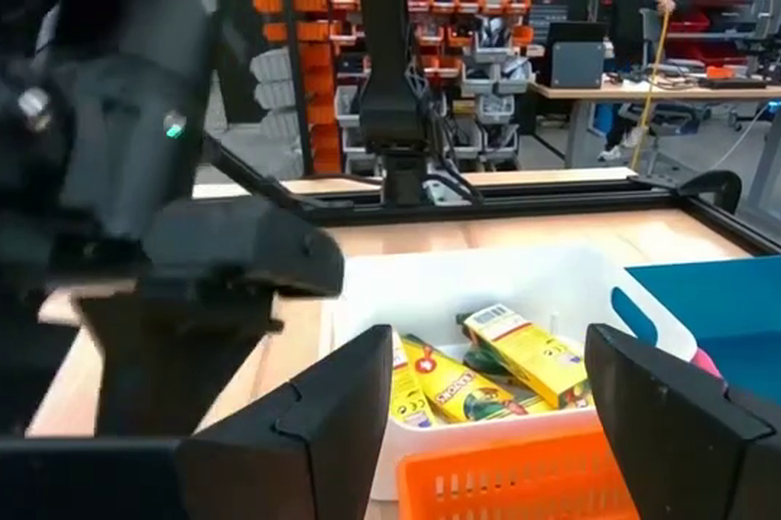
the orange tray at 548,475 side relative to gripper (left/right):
Right
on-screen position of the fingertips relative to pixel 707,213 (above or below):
Below
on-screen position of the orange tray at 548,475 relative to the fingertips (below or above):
Below
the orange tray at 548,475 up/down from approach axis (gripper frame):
4.6 inches down
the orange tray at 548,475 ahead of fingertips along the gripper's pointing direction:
3.0 inches
